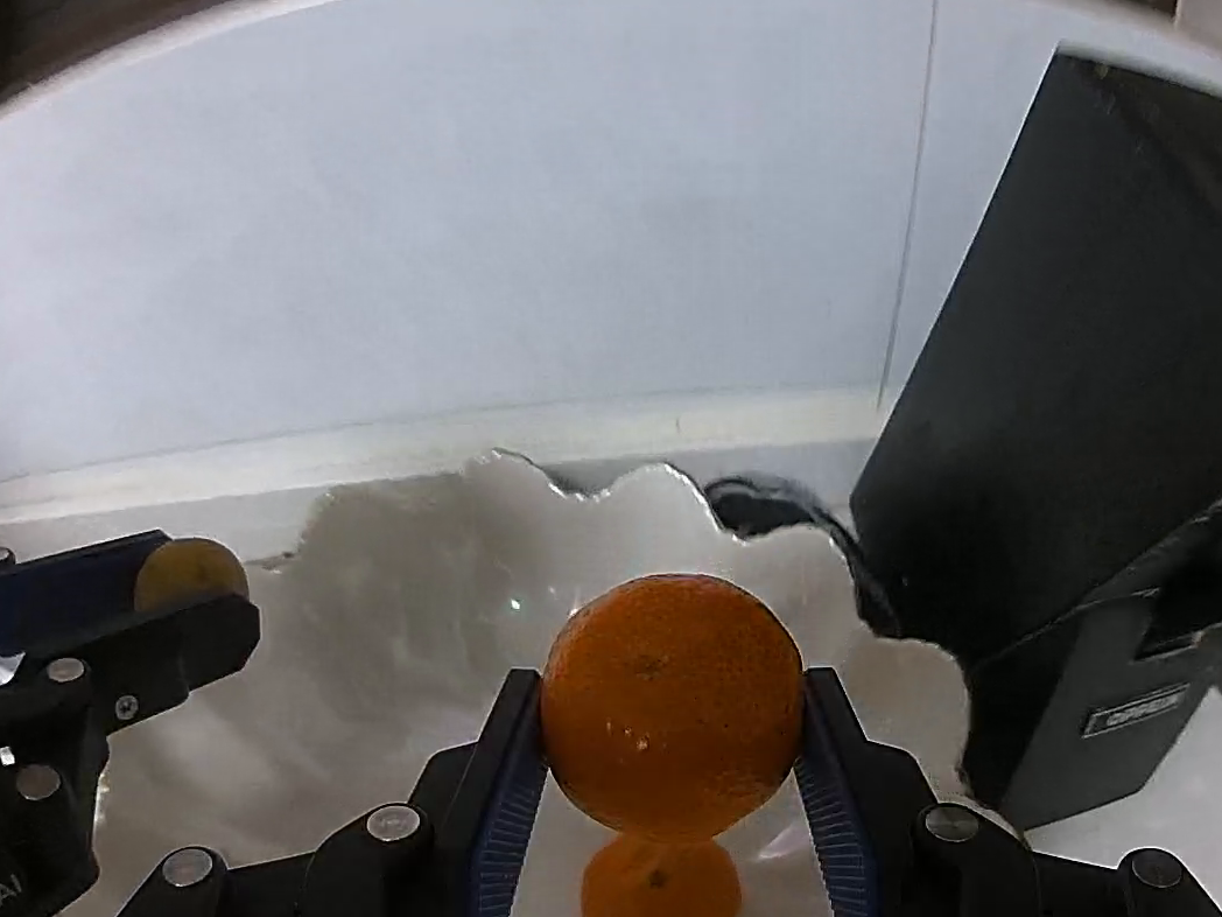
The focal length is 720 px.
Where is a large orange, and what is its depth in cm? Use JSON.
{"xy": [671, 701], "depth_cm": 10.2}
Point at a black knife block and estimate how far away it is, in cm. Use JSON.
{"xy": [1104, 436], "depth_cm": 13.6}
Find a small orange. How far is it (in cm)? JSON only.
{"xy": [658, 902], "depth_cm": 17.4}
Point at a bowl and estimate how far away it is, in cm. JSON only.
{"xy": [404, 622], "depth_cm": 25.8}
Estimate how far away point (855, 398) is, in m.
0.33
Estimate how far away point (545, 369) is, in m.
0.30
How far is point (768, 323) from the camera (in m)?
0.30
